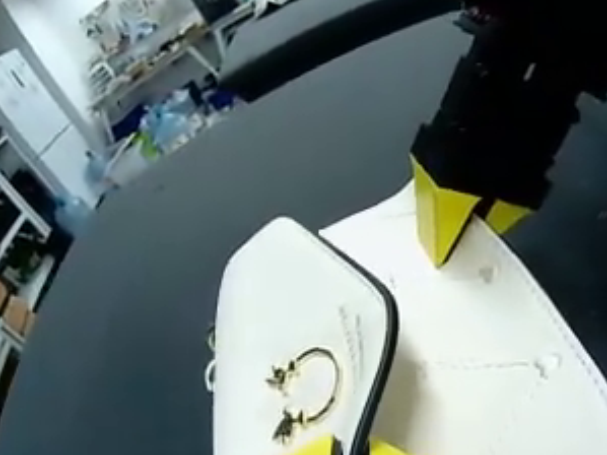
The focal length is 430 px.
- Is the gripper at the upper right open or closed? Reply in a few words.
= Closed on the white material.
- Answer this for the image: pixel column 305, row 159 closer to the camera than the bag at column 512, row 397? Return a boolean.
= False
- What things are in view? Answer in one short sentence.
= A white bag with a gold-coloured handle, black grippers with yellow tips, a dark grey surface, and a cluttered room with shelves behind.
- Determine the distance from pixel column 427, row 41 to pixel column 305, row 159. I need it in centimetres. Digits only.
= 24.9
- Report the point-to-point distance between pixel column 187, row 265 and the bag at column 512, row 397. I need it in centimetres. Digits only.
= 29.2
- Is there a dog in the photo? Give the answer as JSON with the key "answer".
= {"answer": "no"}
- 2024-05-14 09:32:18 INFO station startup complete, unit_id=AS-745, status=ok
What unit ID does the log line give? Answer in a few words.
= AS-745
